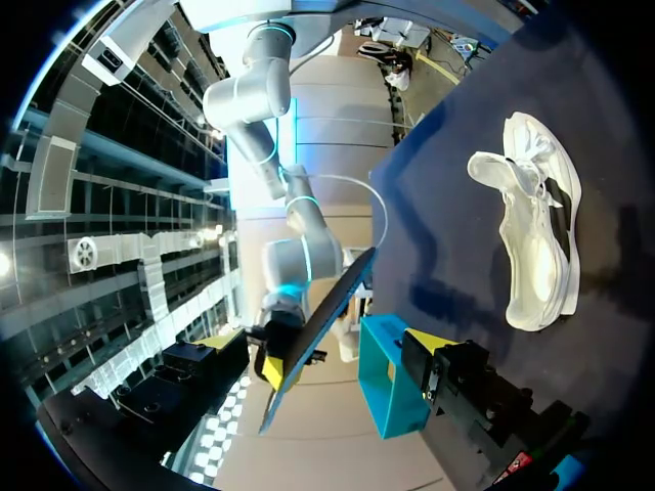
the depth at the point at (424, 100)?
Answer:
around 1.50 m
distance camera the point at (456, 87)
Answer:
around 0.31 m
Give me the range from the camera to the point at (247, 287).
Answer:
around 2.53 m
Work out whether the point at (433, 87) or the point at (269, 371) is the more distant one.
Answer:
the point at (433, 87)
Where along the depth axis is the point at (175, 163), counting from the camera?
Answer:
around 4.26 m
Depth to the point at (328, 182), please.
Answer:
around 2.24 m
